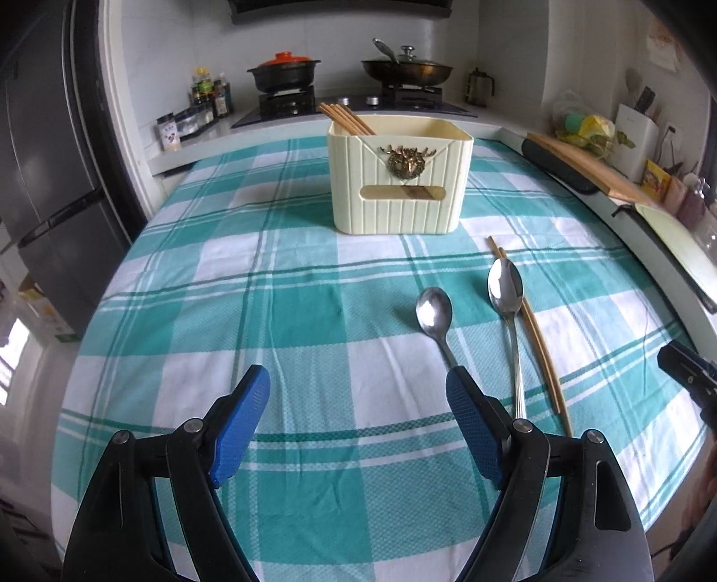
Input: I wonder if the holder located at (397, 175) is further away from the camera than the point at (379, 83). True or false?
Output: False.
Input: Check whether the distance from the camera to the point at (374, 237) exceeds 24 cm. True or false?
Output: True.
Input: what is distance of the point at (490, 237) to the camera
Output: 32.6 cm.
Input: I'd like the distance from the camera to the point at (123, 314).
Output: 25.6 cm.
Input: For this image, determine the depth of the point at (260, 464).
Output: 16.1 cm.
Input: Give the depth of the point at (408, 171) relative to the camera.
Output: 26.7 cm.
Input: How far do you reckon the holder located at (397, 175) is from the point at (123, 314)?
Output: 36.7 cm.
